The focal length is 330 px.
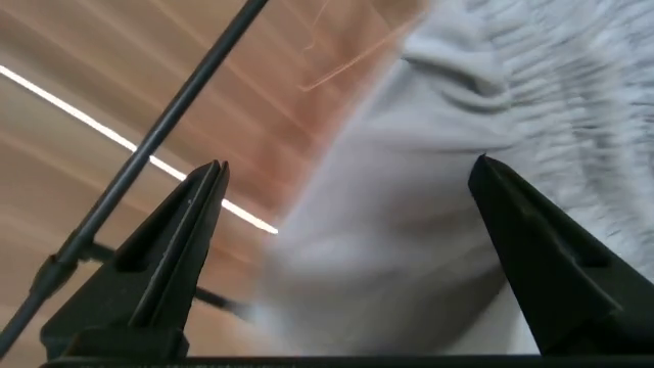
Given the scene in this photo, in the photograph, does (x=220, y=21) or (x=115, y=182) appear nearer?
(x=115, y=182)

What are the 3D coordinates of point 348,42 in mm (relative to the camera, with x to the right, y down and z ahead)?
(64, -345, 822)

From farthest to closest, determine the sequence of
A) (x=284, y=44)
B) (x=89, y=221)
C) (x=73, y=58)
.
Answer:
(x=284, y=44) → (x=73, y=58) → (x=89, y=221)

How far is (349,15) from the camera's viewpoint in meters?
0.804

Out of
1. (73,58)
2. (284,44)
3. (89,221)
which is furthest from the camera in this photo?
(284,44)

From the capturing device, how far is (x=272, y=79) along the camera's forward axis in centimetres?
75.5

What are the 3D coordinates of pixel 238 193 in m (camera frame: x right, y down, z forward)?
(-0.198, 0.026, 0.786)

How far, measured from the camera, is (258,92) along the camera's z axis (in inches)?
29.46

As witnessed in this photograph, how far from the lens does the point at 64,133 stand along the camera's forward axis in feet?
1.985

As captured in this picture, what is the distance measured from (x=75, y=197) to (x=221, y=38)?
0.464 metres

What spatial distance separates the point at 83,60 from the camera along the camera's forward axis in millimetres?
595

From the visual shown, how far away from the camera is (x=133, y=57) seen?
0.626 metres

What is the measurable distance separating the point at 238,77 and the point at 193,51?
0.326 feet

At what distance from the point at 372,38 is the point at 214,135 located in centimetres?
46.3

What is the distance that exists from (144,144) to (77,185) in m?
0.342

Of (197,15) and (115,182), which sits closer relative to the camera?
(115,182)

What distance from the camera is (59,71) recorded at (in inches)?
22.85

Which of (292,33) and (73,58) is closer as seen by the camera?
(73,58)

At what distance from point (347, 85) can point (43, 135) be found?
637mm

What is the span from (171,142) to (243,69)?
0.218 metres

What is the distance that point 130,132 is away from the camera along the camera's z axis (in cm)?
65.3

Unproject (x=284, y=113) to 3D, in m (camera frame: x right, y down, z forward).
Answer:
(-0.091, -0.162, 0.790)

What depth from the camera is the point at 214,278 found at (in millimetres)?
851
